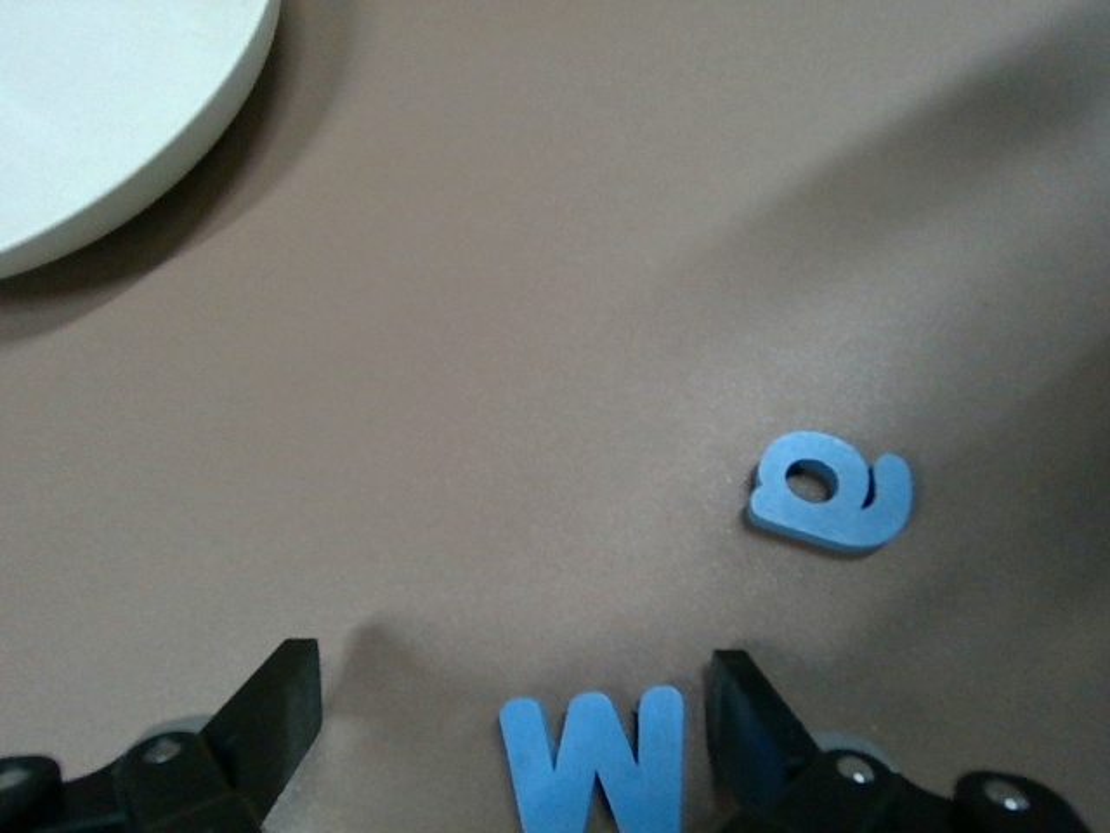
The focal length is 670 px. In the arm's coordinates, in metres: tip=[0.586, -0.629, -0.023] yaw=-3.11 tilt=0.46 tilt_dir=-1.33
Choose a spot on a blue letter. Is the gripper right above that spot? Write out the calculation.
Blue letter: pixel (552, 785)
Going straight down, the gripper lands at: (518, 678)
Gap right in the picture ≈ 0.010 m
Gap up in the picture ≈ -0.020 m
Picture right, in the arm's axes = (cos(yaw), sin(yaw)) = (cos(-3.11), sin(-3.11)) = (-1.000, -0.032)
Picture up, in the arm's axes = (-sin(yaw), cos(yaw)) = (0.032, -1.000)
Move = gap right × picture right + gap up × picture up = 0.010 × (-1.000, -0.032) + (-0.020) × (0.032, -1.000) = (-0.011, 0.020) m
New position = tip + move = (0.586, -0.629) + (-0.011, 0.020) = (0.575, -0.609) m
Length of the move = √((-0.011)² + 0.020²) = 0.023 m
Lined up (within 0.02 m)? 0.023 ≥ 0.02, so no
